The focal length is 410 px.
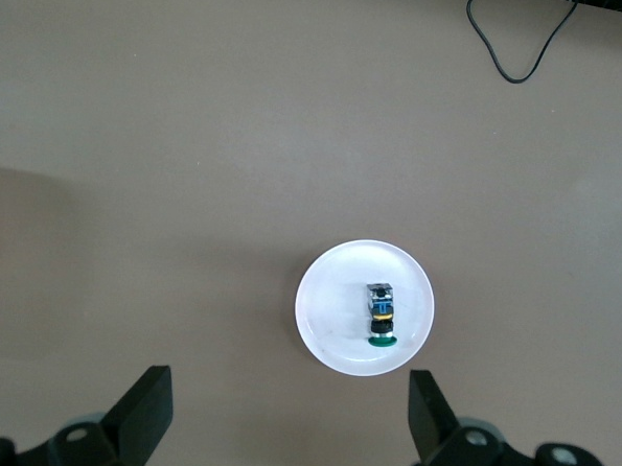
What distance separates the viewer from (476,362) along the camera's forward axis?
565mm

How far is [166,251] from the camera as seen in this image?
55.4 centimetres

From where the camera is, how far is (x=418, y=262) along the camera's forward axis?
555mm

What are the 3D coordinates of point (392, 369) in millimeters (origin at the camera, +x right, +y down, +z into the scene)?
(111, 185, 547)

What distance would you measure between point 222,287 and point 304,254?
0.401 feet

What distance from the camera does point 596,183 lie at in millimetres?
545

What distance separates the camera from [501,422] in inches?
22.51

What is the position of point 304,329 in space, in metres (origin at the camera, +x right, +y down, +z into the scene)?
(-0.008, 0.130, 0.547)

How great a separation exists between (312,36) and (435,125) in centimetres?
20.3

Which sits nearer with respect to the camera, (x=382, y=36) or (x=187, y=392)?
(x=382, y=36)

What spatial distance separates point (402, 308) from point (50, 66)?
571 mm

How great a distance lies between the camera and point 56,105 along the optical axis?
0.538 m

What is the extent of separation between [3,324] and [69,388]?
0.410 ft

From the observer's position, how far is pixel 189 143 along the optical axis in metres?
0.542

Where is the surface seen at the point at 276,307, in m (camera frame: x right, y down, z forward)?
(-0.047, 0.103, 0.559)

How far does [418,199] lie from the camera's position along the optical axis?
547 millimetres

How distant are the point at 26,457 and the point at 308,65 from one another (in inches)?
20.31

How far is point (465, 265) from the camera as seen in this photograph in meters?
0.554

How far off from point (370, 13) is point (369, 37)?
3.1cm

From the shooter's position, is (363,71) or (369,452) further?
(369,452)
